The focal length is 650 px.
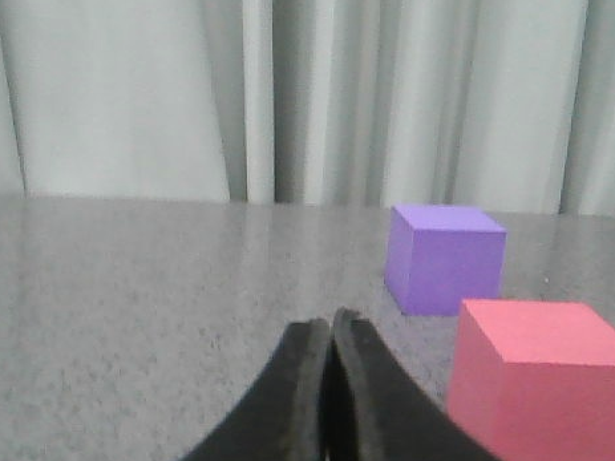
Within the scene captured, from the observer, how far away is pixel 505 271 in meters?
0.51

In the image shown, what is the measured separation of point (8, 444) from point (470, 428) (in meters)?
0.19

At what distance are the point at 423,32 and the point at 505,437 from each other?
1.520 ft

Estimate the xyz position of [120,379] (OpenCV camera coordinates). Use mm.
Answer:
(-92, 73, 327)

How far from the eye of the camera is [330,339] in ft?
0.37

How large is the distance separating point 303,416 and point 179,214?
1.776 feet

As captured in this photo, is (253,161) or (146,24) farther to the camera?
(253,161)

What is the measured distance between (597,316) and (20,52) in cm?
54.9

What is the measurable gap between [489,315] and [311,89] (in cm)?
41.1

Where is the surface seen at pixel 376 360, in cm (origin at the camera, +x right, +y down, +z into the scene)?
(1.0, 2.0, 9.8)

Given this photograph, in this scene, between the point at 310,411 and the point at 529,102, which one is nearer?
the point at 310,411

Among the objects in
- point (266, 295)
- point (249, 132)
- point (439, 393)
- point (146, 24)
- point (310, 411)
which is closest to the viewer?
point (310, 411)

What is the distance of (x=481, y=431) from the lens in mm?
264

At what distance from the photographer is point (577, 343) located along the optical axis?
0.850 ft

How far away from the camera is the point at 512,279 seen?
0.49 meters

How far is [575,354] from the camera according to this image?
0.820ft

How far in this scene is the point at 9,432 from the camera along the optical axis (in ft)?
0.93

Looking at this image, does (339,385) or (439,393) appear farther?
(439,393)

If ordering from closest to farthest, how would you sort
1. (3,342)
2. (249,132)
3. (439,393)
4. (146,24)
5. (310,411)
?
(310,411) → (439,393) → (3,342) → (146,24) → (249,132)

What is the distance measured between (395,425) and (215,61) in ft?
1.95

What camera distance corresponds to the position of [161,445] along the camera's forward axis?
279 mm

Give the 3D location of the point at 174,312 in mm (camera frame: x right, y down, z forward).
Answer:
(-81, 50, 405)

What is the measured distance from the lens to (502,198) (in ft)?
2.28
